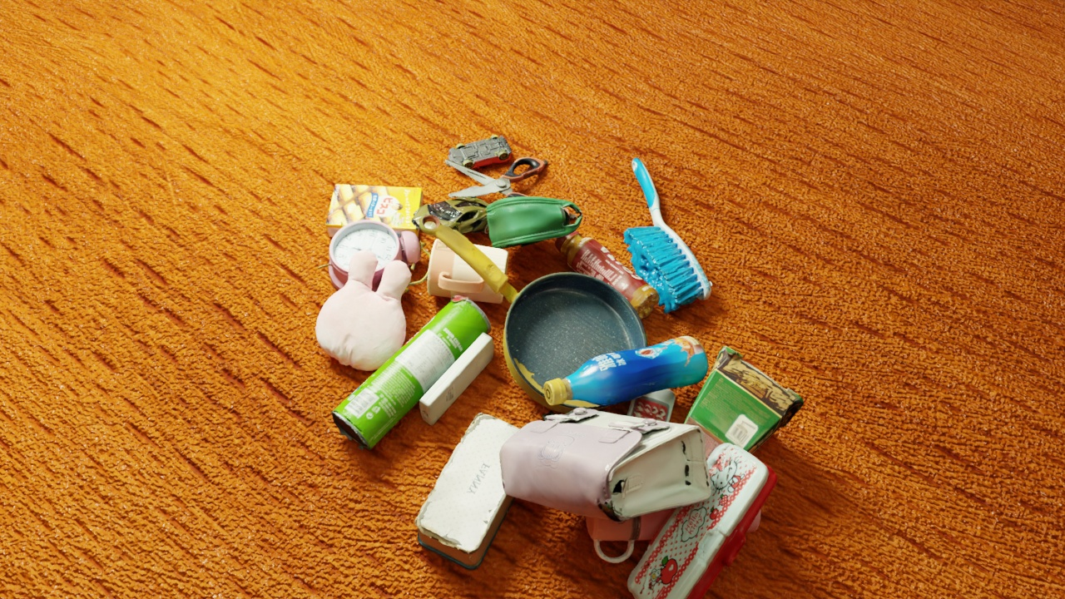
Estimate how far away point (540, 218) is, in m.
1.08
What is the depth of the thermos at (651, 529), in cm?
89.7
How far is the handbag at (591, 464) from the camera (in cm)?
84.1
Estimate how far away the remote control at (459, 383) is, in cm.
100.7
